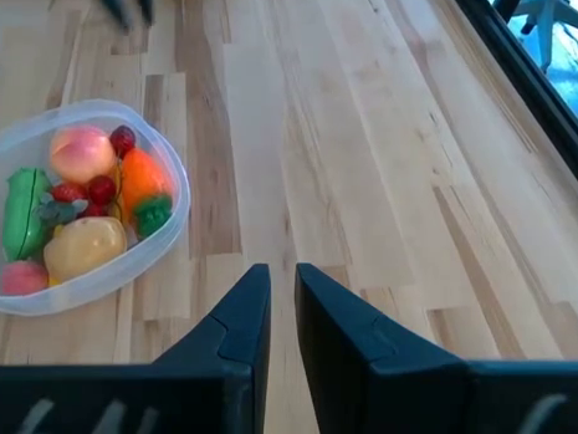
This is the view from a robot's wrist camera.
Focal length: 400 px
how far and which way, in camera directions (left/right, up/down, forward/back), is the pink ball located at <24, 276> from the peach-pink fruit located at <82, 152>?
a) right: 24 mm, down: 96 mm and back: 45 mm
b) left: 24 mm, down: 96 mm and back: 45 mm
c) left: 24 mm, up: 96 mm and back: 45 mm
d) right: 24 mm, up: 96 mm and back: 45 mm
-> b
Vertically in the frame, which direction is the peach-pink fruit located at <82, 152> from the green pod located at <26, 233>: down or up?
a) up
b) down
-> a
Fingers open to 76 mm. Is the peach-pink fruit located at <82, 152> narrow enough for them?
a) No
b) Yes
-> b
